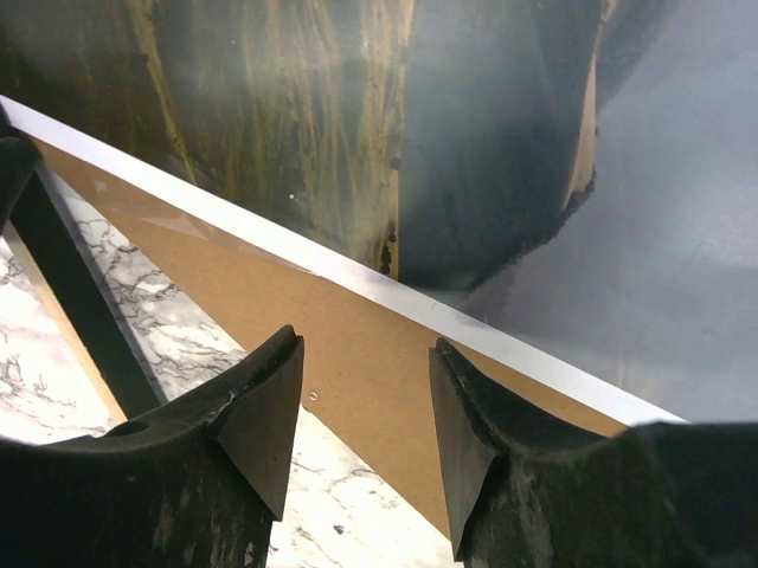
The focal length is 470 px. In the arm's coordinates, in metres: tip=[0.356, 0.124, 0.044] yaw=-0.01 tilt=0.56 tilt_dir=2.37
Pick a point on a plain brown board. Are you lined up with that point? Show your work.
Plain brown board: pixel (391, 355)
Spot straight below the gripper: (395, 309)
Gap right in the image ~ -0.003 m
Gap up in the image ~ -0.023 m
Image right, in the arm's axes = (cos(yaw), sin(yaw)) = (cos(-0.01), sin(-0.01)) = (1.000, -0.010)
Image up, in the arm's axes = (-sin(yaw), cos(yaw)) = (0.010, 1.000)
Move = gap right * image right + gap up * image up = -0.003 * (1.000, -0.010) + (-0.023) * (0.010, 1.000) = (-0.003, -0.023) m
Goal = tip + move = (0.356, 0.124) + (-0.003, -0.023) = (0.353, 0.101) m
Distance to move = sqrt((-0.003)**2 + (-0.023)**2) = 0.023 m
Lined up (within 0.02 m)? 0.023 >= 0.02, so no
